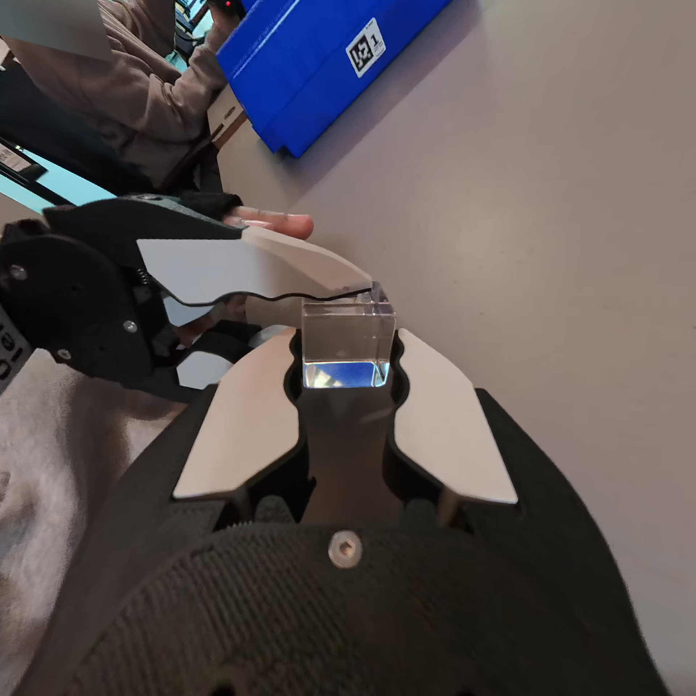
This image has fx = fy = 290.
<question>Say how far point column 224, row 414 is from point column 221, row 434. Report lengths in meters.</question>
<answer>The distance from point column 224, row 414 to point column 221, row 434 is 0.007 meters.</answer>
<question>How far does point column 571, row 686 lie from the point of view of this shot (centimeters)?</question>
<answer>Point column 571, row 686 sits 3.8 centimeters from the camera.</answer>
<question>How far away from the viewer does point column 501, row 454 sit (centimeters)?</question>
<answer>The camera is separated from point column 501, row 454 by 7.3 centimeters.</answer>
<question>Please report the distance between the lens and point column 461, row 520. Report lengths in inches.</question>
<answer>The depth of point column 461, row 520 is 2.5 inches.</answer>
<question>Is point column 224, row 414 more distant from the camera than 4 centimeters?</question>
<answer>Yes.</answer>
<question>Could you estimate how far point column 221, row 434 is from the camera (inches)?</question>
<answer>Point column 221, row 434 lies at roughly 3.0 inches from the camera.</answer>
